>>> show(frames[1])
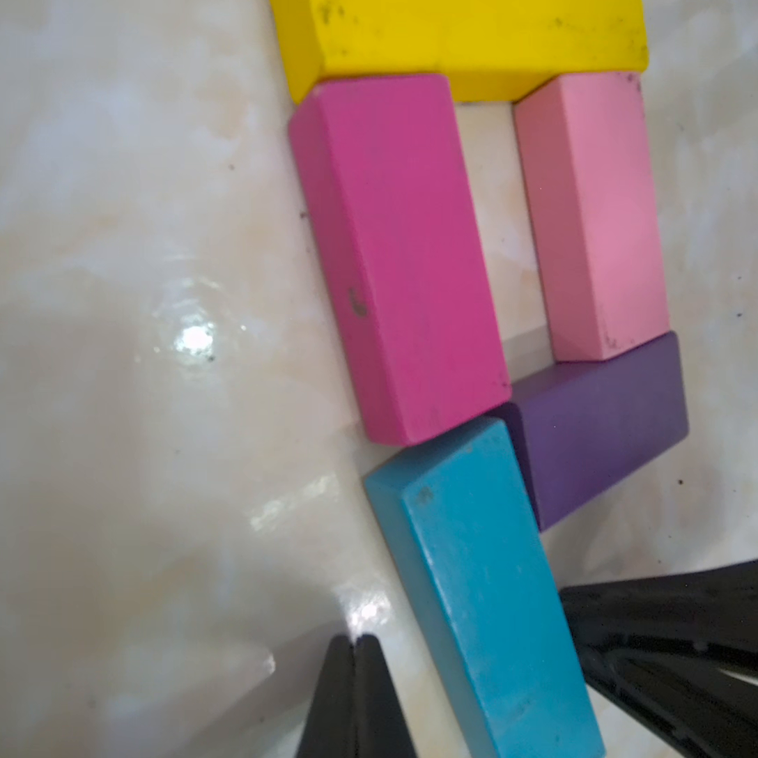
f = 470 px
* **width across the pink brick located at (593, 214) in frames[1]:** 3.1 centimeters
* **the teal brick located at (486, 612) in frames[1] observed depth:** 9.3 centimeters
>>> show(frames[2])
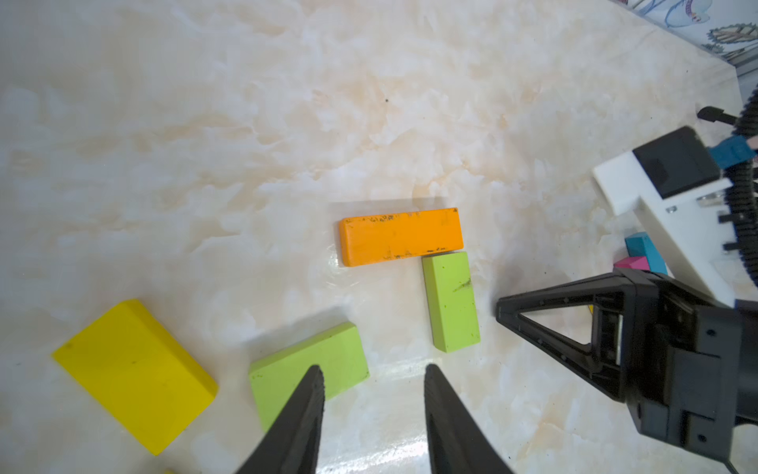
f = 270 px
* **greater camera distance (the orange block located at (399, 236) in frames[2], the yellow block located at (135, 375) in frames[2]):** the orange block
